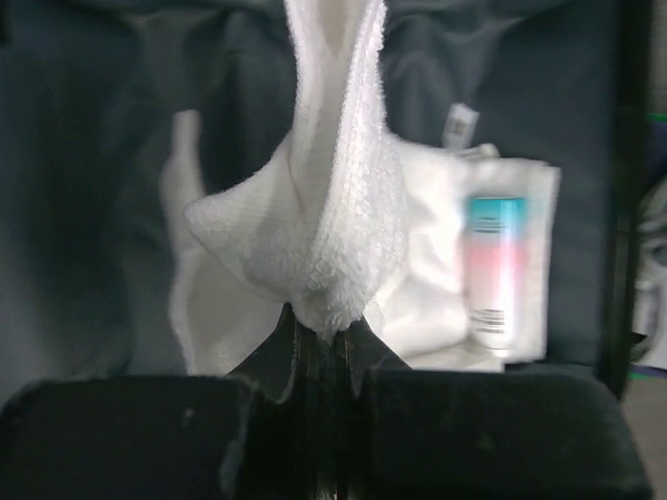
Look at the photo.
> How far is point (563, 347) away from point (464, 58)? I need it in cm.
I get 26.8 centimetres.
> Could you estimate how far the white towel near (334, 208) is from the camera? I need it in cm.
11.3 centimetres, roughly.
> Estimate the camera's range to point (13, 159). I need it in cm.
Estimated at 25.2 centimetres.
